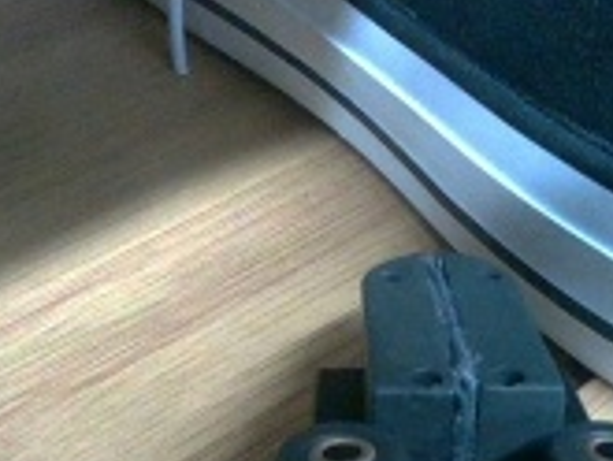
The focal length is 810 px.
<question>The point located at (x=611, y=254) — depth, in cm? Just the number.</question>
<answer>8.8</answer>
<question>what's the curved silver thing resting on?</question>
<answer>the wood-grain surface</answer>
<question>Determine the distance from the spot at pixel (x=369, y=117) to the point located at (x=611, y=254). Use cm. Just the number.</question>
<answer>4.8</answer>
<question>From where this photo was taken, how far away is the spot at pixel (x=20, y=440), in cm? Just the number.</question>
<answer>11.1</answer>
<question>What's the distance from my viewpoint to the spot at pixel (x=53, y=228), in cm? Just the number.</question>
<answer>13.6</answer>
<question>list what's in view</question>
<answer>A wood-grain surface, a curved silver-grey and dark object, a thin grey cord-like piece and a black gripper part.</answer>
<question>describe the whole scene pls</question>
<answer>A close, blurry view of a light wood-grain surface, part shaded and part lit. A curved silver-grey object with a dark stripe and a dark inner area cuts across the upper right. A black gripper part with a scuffed line down its middle comes in from the bottom.</answer>
